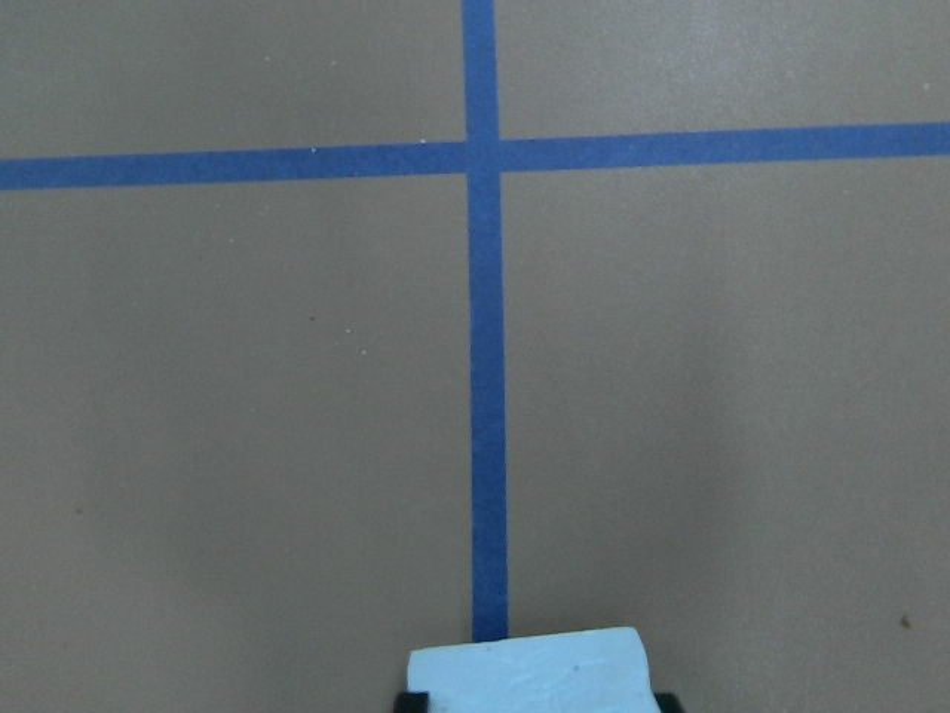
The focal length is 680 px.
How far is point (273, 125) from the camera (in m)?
0.211
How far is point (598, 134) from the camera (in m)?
0.205
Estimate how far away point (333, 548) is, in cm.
19.8
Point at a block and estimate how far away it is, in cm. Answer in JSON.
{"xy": [530, 673], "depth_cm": 16.8}
